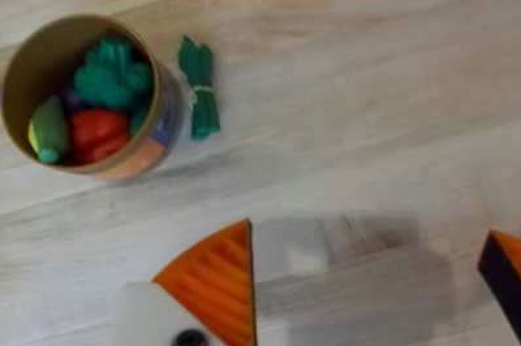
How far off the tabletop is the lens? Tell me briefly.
The lens's height over the tabletop is 45.9 cm.
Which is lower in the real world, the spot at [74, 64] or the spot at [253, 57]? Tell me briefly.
Of the spot at [74, 64] and the spot at [253, 57], the spot at [253, 57] is lower.
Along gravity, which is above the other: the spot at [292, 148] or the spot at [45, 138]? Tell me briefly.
The one that's higher is the spot at [45, 138].
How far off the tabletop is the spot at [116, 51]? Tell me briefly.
Measured up from the tabletop, the spot at [116, 51] is at 7.6 cm.
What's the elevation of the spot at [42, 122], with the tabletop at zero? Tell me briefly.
The spot at [42, 122] is 7.2 cm above the tabletop.
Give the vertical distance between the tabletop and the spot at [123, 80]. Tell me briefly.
Relative to the tabletop, the height of the spot at [123, 80] is 6.5 cm.
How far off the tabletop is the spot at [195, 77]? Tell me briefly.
Relative to the tabletop, the height of the spot at [195, 77] is 2.2 cm.
